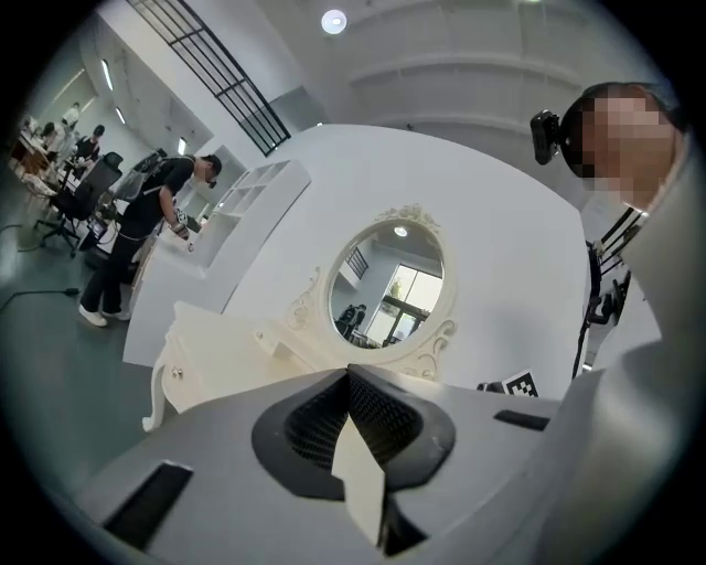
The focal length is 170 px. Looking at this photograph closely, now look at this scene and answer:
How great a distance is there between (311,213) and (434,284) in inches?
36.26

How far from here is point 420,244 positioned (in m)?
0.682

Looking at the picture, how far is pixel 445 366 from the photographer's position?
1.623 feet

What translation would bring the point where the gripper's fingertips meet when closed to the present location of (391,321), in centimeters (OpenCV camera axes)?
(13.5, 9.0, 50.1)

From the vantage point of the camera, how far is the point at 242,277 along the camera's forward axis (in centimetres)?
111.4

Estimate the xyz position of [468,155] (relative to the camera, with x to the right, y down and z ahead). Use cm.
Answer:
(77.9, -87.1, 82.6)

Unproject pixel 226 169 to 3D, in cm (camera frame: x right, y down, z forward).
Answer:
(-248.5, -225.6, 243.3)

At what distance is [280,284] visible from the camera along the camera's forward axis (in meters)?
0.923

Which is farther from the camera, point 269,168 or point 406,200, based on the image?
point 269,168

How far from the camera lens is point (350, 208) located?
97.3 cm

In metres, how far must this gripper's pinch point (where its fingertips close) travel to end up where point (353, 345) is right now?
0.509

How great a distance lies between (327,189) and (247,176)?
3.392 feet

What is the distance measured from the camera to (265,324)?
61.3cm

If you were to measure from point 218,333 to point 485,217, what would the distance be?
3.956 feet

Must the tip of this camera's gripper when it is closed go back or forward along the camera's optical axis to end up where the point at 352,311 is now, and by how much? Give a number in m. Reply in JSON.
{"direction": "forward", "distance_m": 0.583}

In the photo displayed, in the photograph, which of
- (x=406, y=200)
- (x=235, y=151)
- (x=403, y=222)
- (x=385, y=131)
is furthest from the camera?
(x=235, y=151)

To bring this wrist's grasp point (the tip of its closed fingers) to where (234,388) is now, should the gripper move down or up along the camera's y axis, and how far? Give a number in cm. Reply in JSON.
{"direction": "down", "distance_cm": 19.0}

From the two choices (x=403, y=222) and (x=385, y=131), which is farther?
(x=385, y=131)

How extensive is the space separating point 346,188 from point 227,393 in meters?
1.240

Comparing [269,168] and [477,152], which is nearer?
[477,152]

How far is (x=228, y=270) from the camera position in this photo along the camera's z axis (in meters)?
1.020

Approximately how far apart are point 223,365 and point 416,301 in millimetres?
649

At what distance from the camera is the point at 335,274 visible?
76.7 centimetres

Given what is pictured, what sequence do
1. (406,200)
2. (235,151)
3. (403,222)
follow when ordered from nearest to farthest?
(403,222) < (406,200) < (235,151)

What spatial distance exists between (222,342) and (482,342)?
872mm

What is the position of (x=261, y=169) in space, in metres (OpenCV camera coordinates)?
(-0.905, -1.141, 1.350)

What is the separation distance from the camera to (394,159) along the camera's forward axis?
3.442 feet
